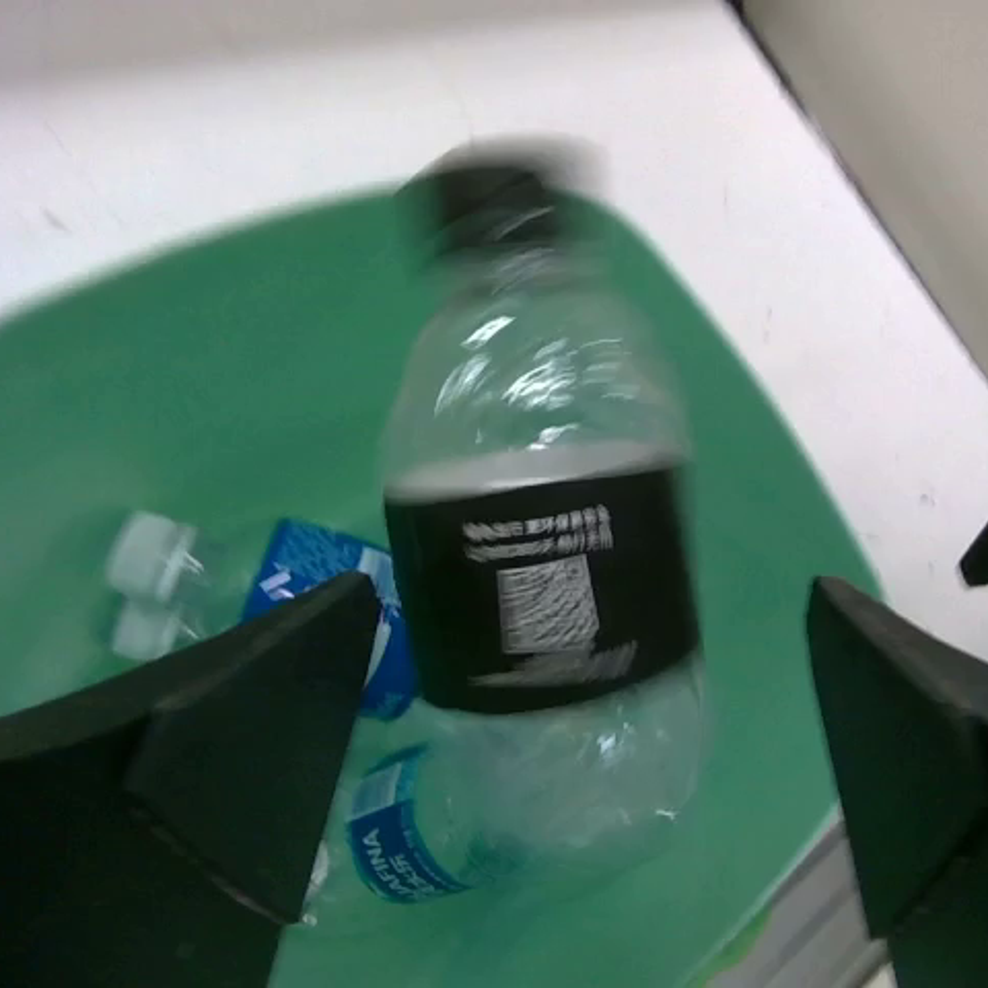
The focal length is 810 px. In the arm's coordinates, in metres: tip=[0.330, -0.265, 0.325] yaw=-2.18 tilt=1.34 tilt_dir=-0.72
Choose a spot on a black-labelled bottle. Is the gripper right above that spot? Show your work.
Black-labelled bottle: pixel (540, 525)
Going straight down, the gripper lands at: (587, 592)
Gap right in the image ≈ -0.011 m
Gap up in the image ≈ 0.009 m
Image right, in the arm's axes = (cos(yaw), sin(yaw)) = (cos(-2.18), sin(-2.18)) = (-0.572, -0.820)
Image up, in the arm's axes = (-sin(yaw), cos(yaw)) = (0.820, -0.572)
Move = gap right * image right + gap up * image up = -0.011 * (-0.572, -0.820) + 0.009 * (0.820, -0.572) = (0.014, 0.004) m
Goal = tip + move = (0.330, -0.265) + (0.014, 0.004) = (0.344, -0.261) m
Length of the move = sqrt(0.014^2 + 0.004^2) = 0.015 m
Lined up (within 0.02 m)? 0.015 < 0.02, so yes
